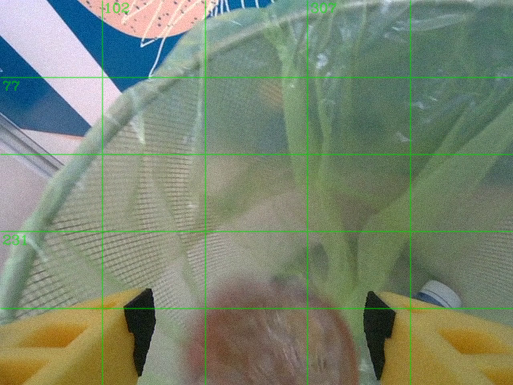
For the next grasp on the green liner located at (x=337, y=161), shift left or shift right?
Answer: right
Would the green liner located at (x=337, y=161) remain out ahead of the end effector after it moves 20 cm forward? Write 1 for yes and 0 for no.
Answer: 0
